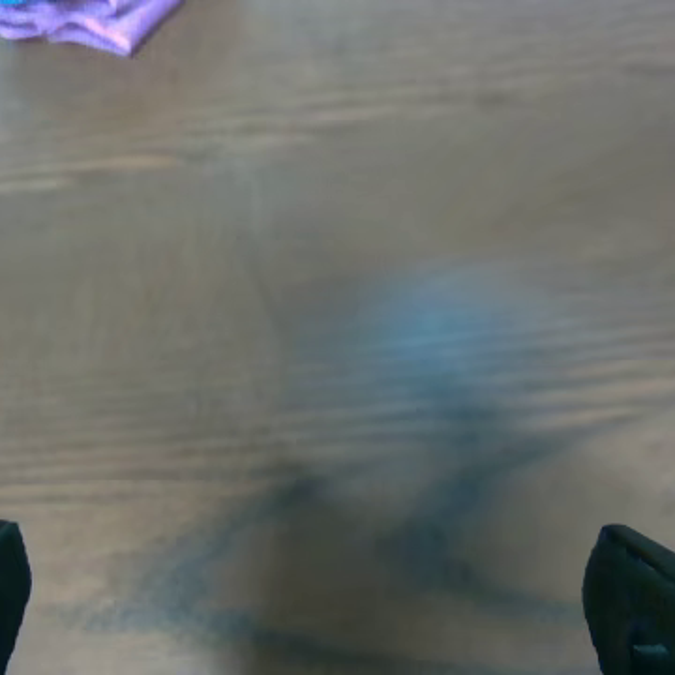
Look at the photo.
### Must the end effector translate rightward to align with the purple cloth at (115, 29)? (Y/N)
N.

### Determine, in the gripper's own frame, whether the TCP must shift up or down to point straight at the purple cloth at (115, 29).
up

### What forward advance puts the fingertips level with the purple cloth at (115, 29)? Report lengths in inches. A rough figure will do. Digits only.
14

